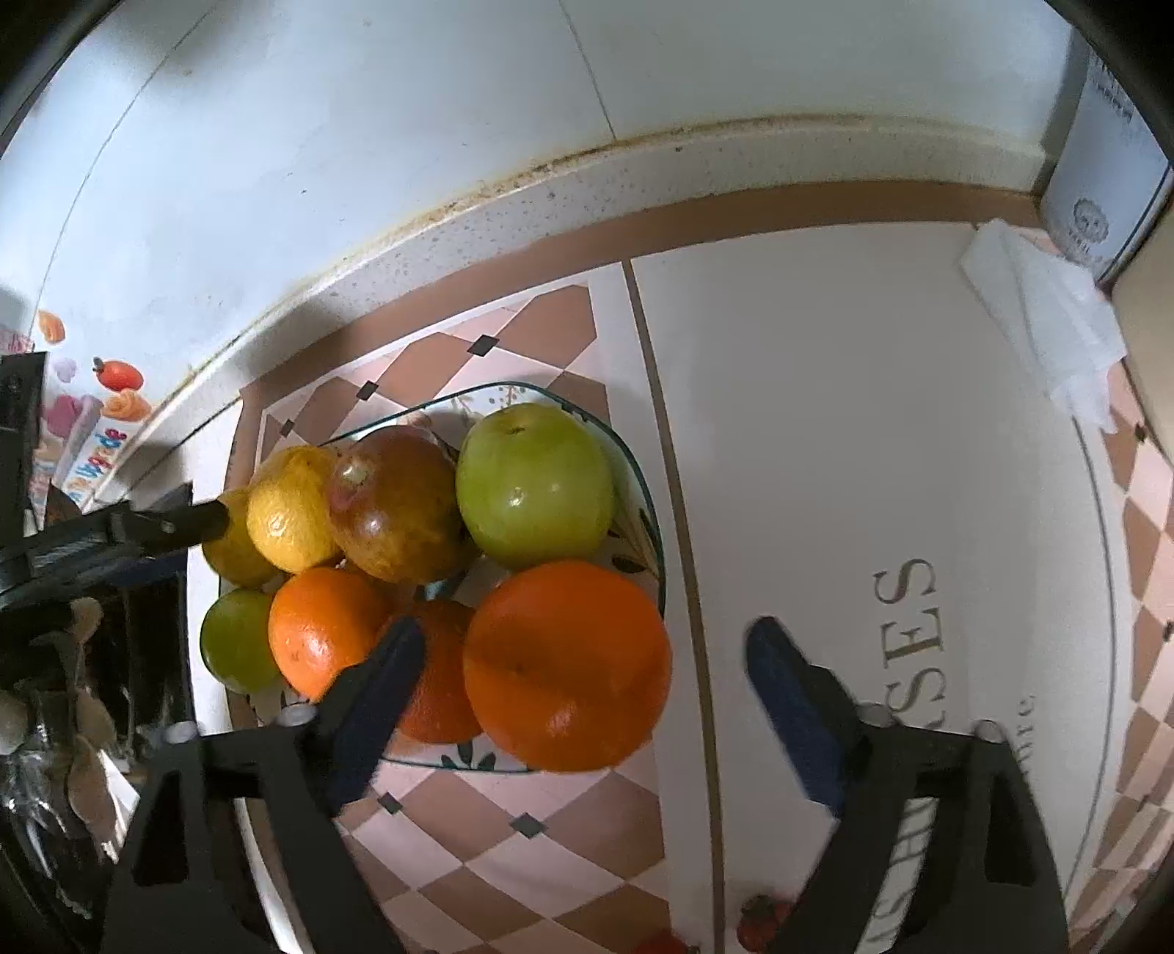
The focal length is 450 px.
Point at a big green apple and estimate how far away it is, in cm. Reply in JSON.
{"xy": [535, 481], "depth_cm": 13.0}
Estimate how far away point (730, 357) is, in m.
0.184
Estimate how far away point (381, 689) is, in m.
0.082
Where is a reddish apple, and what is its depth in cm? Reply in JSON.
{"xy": [392, 503], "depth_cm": 14.6}
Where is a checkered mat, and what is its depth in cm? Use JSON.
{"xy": [469, 829], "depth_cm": 17.1}
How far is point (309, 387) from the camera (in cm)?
26.8
